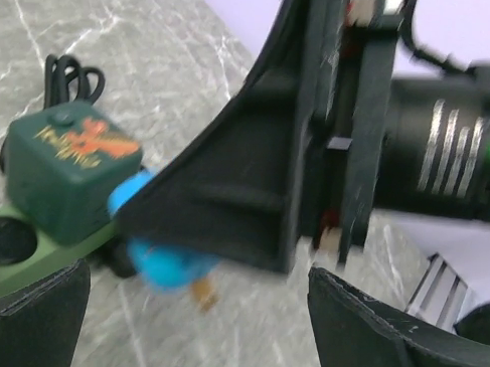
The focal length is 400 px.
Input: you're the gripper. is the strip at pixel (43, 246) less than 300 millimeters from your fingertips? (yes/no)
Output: yes
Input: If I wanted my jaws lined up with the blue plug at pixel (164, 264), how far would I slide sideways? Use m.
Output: 0.015 meters left
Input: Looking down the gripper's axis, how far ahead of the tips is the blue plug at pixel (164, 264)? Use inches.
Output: 0.5 inches
